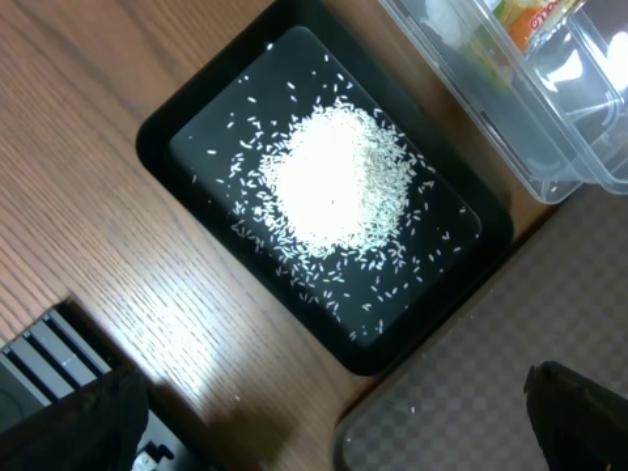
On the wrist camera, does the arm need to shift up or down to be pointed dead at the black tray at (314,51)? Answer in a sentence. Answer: Shift up.
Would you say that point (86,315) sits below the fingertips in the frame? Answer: No.
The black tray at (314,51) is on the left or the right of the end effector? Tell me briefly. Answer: Left, that's it.
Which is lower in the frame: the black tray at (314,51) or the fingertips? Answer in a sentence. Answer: In the frame, the fingertips appear lower than the black tray at (314,51).
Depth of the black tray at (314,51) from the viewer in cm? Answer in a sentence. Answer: It's roughly 36.5 cm from the lens.
